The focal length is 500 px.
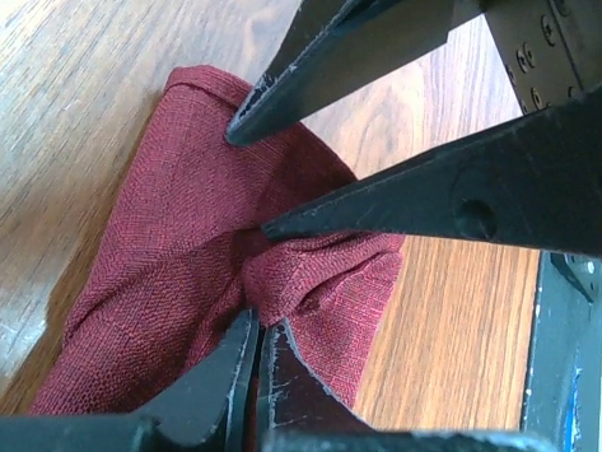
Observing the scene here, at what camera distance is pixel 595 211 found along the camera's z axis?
62 millimetres

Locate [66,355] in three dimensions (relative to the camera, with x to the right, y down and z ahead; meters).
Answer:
(-0.057, 0.031, 0.117)

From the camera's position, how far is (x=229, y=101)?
15.5 centimetres

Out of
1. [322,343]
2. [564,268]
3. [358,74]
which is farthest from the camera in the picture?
[564,268]

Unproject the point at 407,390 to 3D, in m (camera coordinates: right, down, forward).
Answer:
(0.048, 0.073, 0.219)

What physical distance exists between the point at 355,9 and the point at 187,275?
8.2 centimetres

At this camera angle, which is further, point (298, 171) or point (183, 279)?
point (298, 171)

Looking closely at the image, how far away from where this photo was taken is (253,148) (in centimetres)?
16.2

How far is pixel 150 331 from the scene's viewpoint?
0.129 metres

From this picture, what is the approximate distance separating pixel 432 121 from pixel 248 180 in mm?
149

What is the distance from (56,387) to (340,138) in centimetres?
14.6

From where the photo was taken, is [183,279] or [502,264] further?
[502,264]

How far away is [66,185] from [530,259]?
305mm

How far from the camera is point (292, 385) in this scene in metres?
0.093

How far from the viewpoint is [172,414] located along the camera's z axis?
0.254ft

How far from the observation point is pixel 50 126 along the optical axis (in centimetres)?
12.9

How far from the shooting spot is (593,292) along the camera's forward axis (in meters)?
0.393

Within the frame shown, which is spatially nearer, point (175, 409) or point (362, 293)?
point (175, 409)

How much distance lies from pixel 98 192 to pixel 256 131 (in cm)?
4.8

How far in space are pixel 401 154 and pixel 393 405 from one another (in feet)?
0.385

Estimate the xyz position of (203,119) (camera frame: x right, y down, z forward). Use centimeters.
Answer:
(-3.0, -3.3, 15.2)

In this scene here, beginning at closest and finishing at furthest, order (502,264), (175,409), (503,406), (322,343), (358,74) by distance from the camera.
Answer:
(175,409)
(358,74)
(322,343)
(503,406)
(502,264)

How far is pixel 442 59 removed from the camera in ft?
0.960
